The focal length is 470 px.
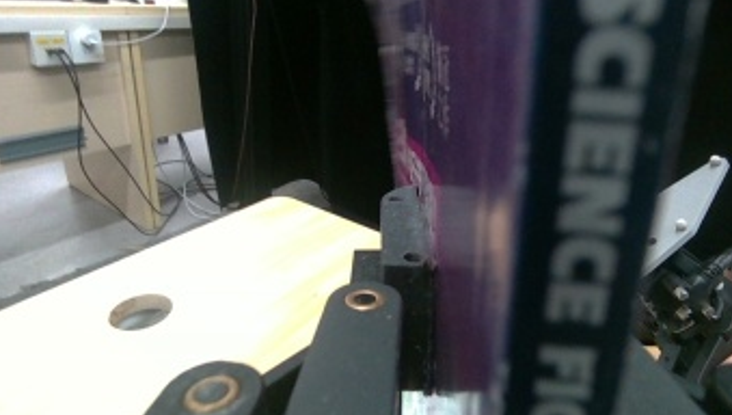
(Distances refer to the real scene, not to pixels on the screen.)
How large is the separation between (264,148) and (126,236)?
56.6 centimetres

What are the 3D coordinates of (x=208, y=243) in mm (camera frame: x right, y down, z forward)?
(-169, 38, 510)

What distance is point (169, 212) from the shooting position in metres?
1.755

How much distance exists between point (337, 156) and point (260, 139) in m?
0.296

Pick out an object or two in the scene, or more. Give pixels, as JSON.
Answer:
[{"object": "magazine", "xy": [579, 208]}]

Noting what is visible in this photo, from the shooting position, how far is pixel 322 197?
1758 mm

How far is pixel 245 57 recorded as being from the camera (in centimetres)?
136.8

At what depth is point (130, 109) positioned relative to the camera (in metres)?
1.452

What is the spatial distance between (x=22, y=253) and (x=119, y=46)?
70.0cm

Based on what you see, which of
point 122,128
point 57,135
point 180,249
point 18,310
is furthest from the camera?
point 122,128

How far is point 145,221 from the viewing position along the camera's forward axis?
164.7cm

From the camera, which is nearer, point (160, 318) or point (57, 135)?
point (160, 318)

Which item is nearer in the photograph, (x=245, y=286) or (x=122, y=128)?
(x=245, y=286)

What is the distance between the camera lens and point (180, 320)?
1.307 ft

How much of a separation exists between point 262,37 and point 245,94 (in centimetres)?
17.1

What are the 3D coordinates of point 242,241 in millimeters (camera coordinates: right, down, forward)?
(-134, 36, 518)

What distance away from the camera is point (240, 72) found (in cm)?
139.1

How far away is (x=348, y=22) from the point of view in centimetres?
143.6
